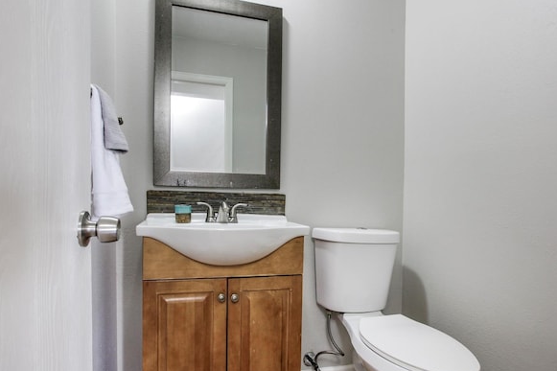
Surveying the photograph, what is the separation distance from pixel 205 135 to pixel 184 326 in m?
0.87

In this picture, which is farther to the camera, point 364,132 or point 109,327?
point 364,132

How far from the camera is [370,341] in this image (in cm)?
114

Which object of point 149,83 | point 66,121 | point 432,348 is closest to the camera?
point 66,121

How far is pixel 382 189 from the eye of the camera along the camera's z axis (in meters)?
1.80

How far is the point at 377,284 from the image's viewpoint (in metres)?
1.50

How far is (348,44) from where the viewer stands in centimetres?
176

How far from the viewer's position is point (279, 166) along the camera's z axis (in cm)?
161

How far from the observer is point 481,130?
1387 mm

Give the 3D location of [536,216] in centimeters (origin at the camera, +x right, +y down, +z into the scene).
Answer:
(96, 11, 118)

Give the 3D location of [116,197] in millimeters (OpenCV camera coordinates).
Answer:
(-530, 38, 999)

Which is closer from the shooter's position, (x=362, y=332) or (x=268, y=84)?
(x=362, y=332)

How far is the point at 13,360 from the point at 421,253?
1.76 m

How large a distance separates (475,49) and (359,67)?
56cm

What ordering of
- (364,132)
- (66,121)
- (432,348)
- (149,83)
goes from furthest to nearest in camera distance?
1. (364,132)
2. (149,83)
3. (432,348)
4. (66,121)

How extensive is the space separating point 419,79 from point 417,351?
1385 millimetres

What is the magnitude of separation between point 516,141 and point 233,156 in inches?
47.8

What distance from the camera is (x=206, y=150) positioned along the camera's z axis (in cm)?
154

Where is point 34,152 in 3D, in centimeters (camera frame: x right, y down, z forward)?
(-24, -3, 30)

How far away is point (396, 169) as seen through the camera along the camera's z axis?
72.4 inches

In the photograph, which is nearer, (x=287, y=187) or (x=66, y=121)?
(x=66, y=121)

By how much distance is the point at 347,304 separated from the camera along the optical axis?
1485 mm

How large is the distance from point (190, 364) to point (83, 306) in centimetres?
86
